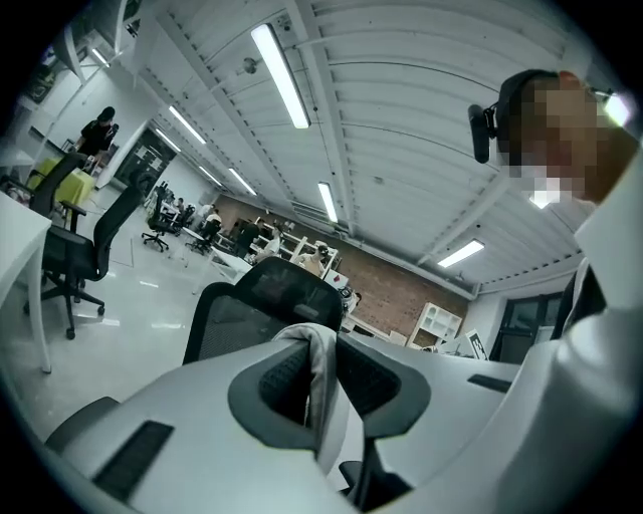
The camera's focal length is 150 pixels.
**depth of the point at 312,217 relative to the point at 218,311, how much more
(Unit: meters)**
Roughly 3.79 m farther from the camera.

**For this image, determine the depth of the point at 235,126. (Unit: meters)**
Depth: 2.01 m.

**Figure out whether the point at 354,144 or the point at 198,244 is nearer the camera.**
The point at 354,144 sits closer.

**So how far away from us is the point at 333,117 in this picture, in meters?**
Approximately 1.36 m.

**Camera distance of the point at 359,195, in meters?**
2.74 m.

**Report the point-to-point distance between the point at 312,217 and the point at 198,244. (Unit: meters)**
3.52 m or so.

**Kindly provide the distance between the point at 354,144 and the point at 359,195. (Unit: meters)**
Straight line: 1.08 m.

